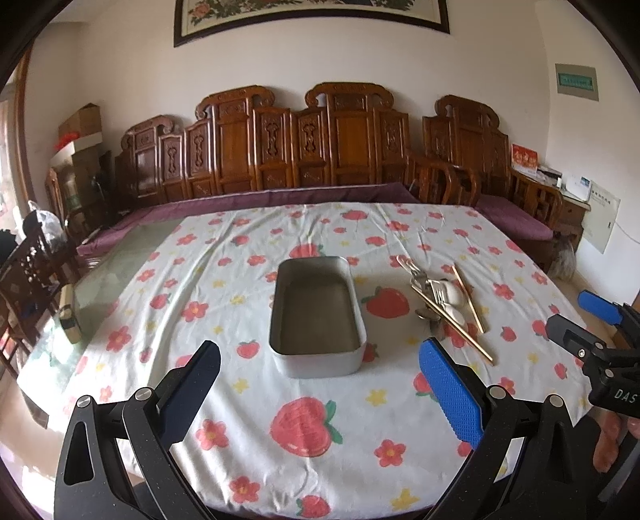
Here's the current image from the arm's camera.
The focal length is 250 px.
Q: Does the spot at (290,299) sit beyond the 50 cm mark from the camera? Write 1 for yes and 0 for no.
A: 0
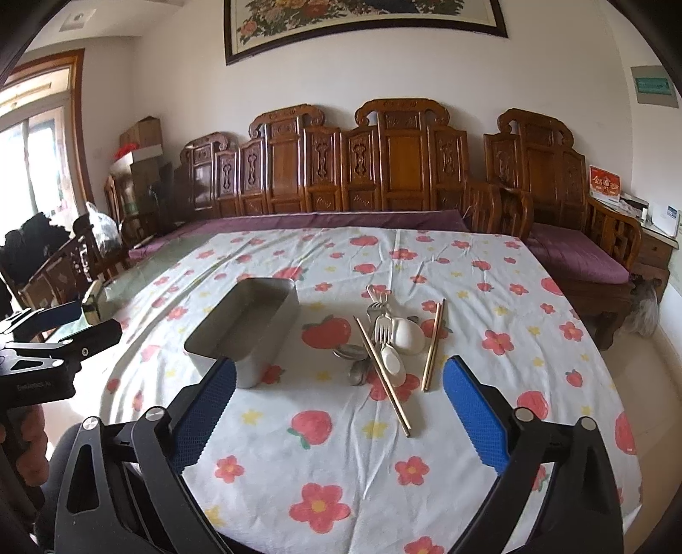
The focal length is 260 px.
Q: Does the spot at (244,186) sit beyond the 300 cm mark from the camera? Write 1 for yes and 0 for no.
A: 0
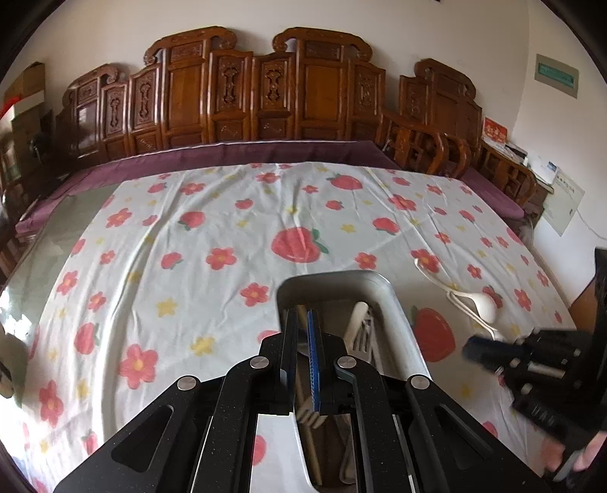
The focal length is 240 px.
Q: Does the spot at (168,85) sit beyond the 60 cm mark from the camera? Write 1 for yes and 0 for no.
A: 1
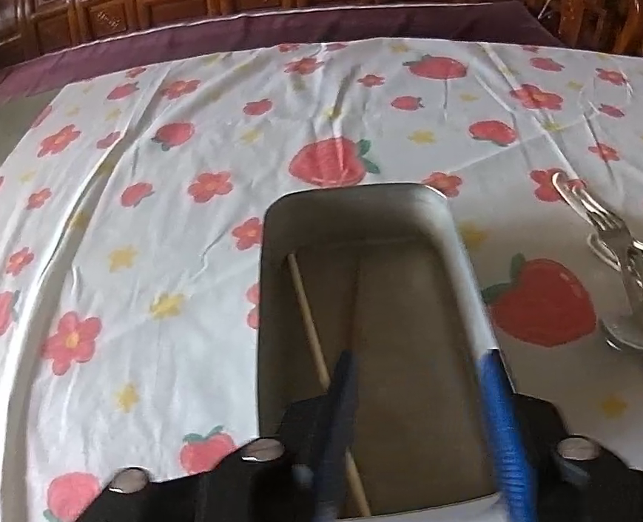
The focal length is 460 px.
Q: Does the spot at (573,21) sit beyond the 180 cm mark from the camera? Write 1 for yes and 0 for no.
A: 0
